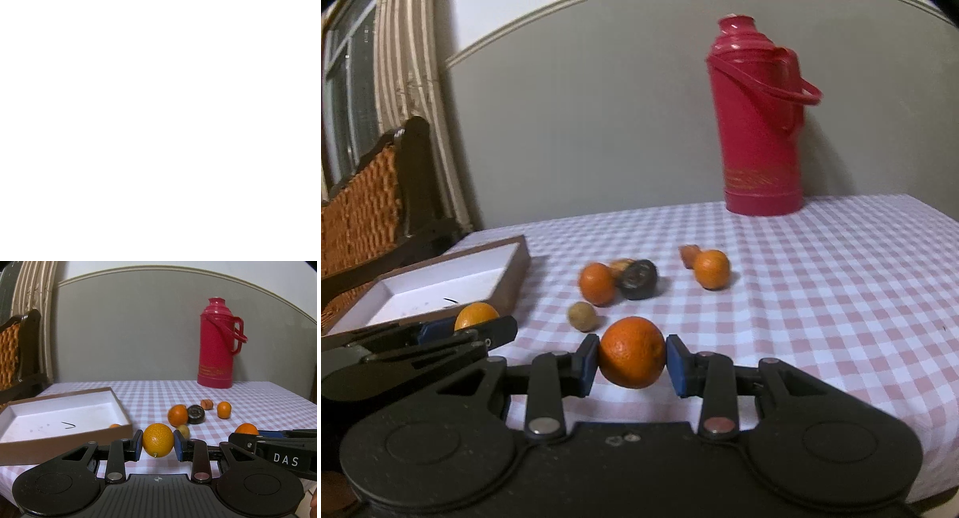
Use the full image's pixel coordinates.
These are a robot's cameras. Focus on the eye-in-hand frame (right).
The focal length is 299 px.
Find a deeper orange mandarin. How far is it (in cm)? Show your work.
Position in the image: (632, 353)
Endpoints: (631, 316), (631, 389)
Size in the image = 389 - 316 = 73 px
Actual size ≈ 3.3 cm
Depth = focal length × actual size / size in the image = 299 × 3.3 / 73 = 13.5 cm
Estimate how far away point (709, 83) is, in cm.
49.3
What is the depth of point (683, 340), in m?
0.223
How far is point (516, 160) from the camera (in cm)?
67.3
